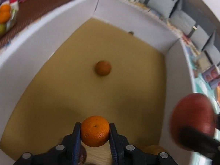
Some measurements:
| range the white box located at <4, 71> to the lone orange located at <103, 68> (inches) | 6.7 |
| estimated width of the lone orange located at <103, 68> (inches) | 1.4 |
